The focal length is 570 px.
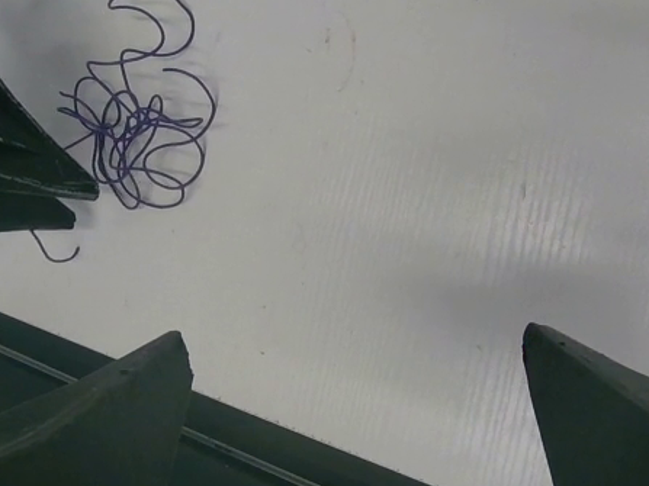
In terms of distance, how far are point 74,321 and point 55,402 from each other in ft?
1.18

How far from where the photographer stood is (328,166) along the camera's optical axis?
32.9 cm

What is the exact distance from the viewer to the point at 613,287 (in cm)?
26.0

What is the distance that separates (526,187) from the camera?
0.28 m

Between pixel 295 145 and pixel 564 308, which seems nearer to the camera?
pixel 564 308

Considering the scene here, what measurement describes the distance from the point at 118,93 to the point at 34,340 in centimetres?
20.3

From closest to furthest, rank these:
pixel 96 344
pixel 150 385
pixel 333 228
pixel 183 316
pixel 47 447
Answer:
pixel 47 447 < pixel 150 385 < pixel 333 228 < pixel 183 316 < pixel 96 344

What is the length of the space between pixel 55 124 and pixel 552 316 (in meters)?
0.37

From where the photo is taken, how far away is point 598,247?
0.26 m

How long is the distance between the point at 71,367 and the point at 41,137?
0.18m

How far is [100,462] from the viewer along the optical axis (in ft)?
0.32

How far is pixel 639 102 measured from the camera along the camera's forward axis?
255mm

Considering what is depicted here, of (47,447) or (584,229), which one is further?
(584,229)

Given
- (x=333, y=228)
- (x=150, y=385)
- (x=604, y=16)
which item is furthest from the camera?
(x=333, y=228)

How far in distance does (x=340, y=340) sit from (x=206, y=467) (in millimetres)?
133

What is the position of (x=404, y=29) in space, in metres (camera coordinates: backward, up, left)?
(-0.307, 0.114, -0.043)

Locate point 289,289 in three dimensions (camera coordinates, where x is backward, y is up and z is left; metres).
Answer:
(-0.342, -0.028, 0.020)

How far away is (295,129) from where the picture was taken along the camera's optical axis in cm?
33.9

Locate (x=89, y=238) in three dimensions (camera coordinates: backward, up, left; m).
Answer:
(-0.419, 0.003, 0.169)

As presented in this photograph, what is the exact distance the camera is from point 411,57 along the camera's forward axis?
0.31 meters

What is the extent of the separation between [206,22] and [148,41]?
48mm

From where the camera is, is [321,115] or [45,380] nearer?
[321,115]

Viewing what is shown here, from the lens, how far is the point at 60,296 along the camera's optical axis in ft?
1.43
